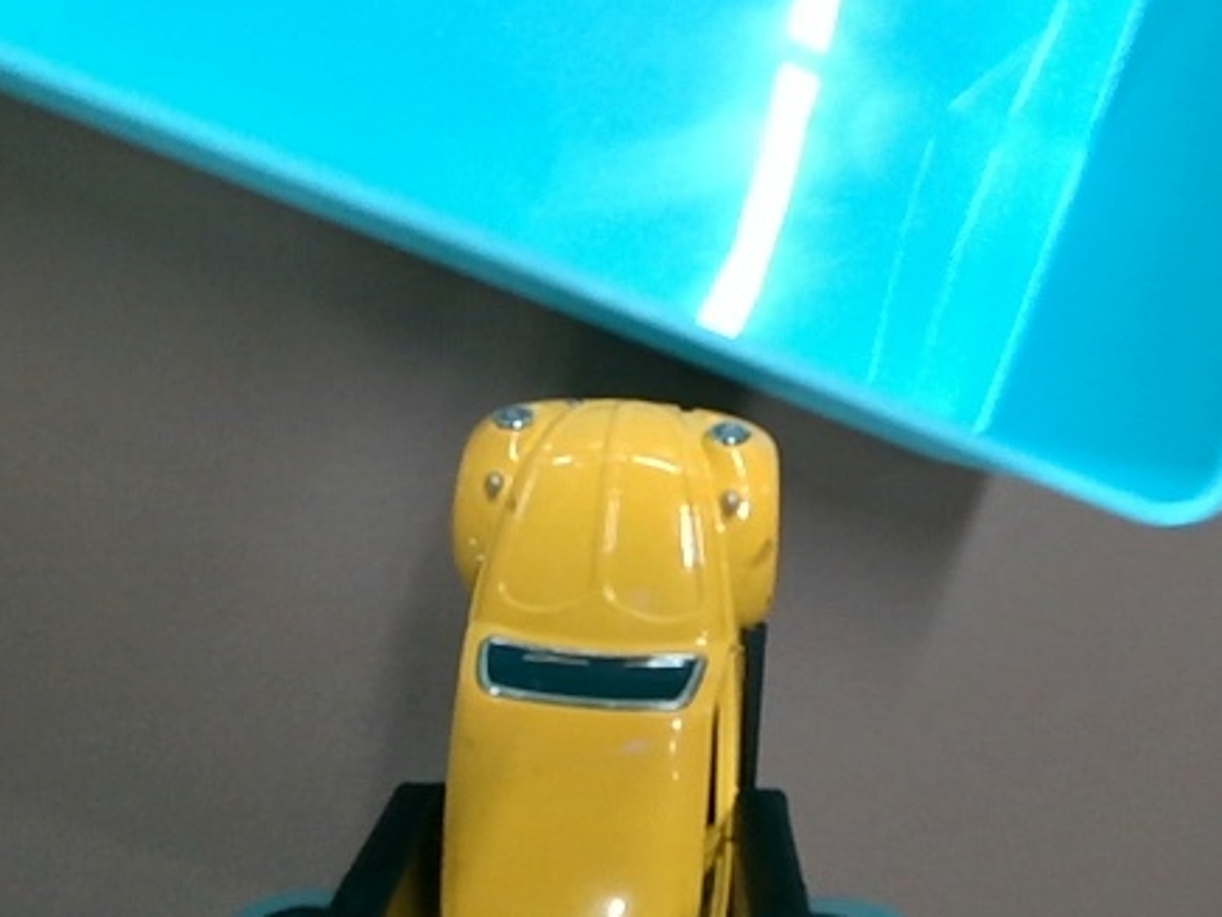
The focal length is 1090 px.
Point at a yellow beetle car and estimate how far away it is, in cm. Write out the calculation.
Location: (612, 520)
Edges: (451, 752), (740, 766)
Size in pixels = √((740 − 451)² + (766 − 752)²) = 289 px
Actual size ≈ 3.8 cm
Depth = focal length × actual size ÷ size in pixels = 1090 × 3.8 ÷ 289 = 14.3 cm
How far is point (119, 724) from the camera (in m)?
0.270
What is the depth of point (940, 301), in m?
0.284
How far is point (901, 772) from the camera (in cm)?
28.7
